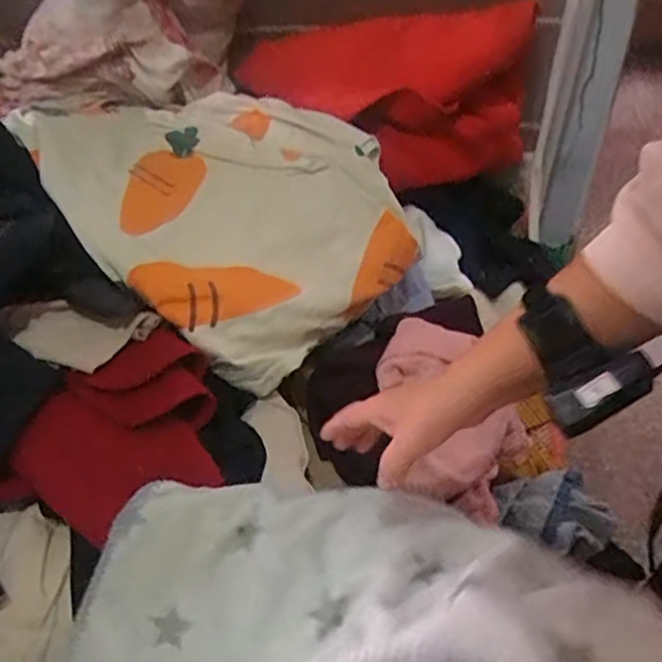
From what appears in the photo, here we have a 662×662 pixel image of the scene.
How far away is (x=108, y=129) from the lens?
37.26 inches

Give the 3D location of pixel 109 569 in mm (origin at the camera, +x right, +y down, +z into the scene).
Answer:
(-196, 211, 566)

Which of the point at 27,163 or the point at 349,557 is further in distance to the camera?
the point at 27,163

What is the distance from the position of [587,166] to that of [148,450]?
1.054 m

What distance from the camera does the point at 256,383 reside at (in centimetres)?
76.2

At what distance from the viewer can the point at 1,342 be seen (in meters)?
0.662

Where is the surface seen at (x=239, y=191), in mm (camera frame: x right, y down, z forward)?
(-116, -174, 840)

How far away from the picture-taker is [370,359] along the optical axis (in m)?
0.916

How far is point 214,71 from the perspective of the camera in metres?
1.039

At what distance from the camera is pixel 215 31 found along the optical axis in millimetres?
1045

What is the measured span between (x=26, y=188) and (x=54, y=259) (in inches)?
4.61

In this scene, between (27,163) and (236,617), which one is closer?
(236,617)

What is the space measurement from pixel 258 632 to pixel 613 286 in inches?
15.20

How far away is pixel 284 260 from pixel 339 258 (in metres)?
0.069

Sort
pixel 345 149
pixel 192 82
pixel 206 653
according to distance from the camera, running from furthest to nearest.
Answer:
pixel 192 82, pixel 345 149, pixel 206 653

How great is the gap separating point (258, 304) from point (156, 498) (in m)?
0.259

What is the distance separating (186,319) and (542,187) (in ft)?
2.410

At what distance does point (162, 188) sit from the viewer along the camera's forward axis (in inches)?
33.14

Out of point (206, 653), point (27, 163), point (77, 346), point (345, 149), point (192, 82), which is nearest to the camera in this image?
point (206, 653)

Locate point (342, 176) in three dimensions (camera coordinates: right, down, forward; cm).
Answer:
(1.3, -19.8, 87.0)

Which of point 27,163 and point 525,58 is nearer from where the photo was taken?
point 27,163

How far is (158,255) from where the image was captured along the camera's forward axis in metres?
0.762

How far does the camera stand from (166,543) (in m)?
0.574
